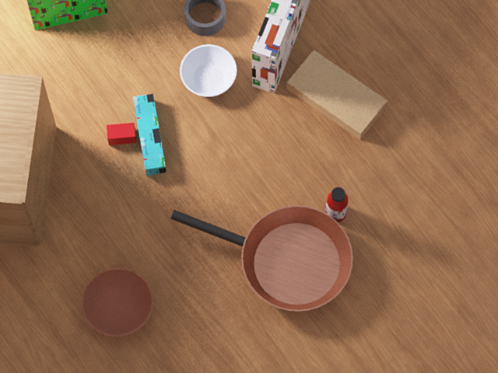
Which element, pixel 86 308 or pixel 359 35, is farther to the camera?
pixel 359 35

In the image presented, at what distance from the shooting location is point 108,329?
3.910 m

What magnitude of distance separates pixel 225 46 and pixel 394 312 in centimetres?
73.1

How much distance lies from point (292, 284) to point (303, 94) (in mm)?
436

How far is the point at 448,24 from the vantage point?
4.170 meters

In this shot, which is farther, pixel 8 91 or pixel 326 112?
pixel 326 112

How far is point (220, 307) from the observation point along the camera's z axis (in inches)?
155.19

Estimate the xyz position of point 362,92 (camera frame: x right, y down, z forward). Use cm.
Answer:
(25.4, -21.1, 407.2)

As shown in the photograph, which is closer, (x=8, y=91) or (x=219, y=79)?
(x=8, y=91)

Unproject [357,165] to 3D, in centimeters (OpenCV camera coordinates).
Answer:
(24.1, -4.7, 405.3)

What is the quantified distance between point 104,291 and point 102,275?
0.128 ft

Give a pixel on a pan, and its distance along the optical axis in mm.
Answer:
[290, 256], 3977 mm

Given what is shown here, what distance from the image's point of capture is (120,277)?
12.936ft

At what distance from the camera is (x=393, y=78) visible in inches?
162.42

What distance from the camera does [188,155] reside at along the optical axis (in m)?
4.064

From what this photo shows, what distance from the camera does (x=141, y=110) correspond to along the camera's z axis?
159.85 inches

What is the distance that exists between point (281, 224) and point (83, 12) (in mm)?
672

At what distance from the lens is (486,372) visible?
153.05 inches
